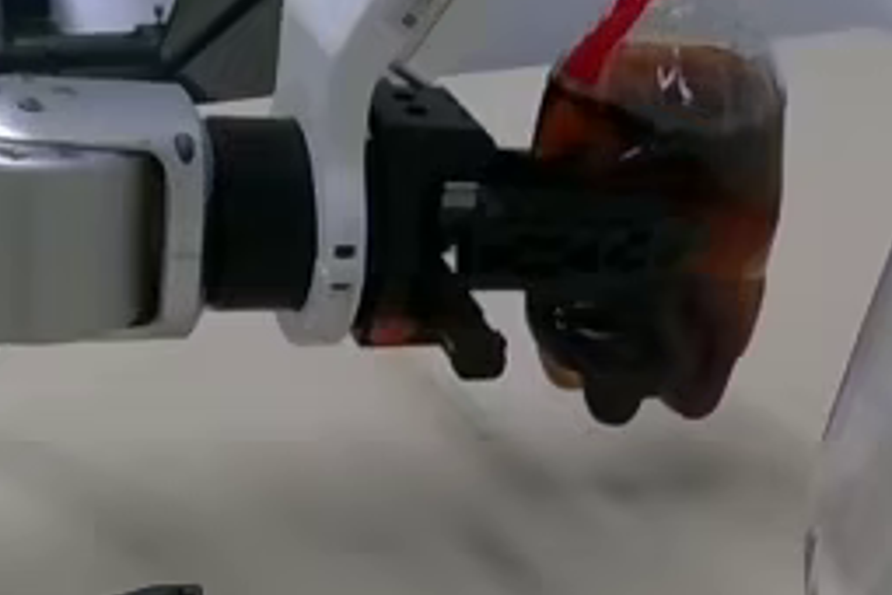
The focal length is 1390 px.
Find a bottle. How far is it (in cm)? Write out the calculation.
Position in the image: (662, 103)
Endpoints: (536, 144), (780, 154)
Apparent span = √((780 − 536)² + (154 − 144)²) = 244 px
Actual span ≈ 7.0 cm
Distance from the camera = focal length × actual span / apparent span = 1390 × 7.0 / 244 = 39.9 cm
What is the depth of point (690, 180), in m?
0.38
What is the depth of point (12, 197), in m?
0.32
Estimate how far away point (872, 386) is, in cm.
19.8
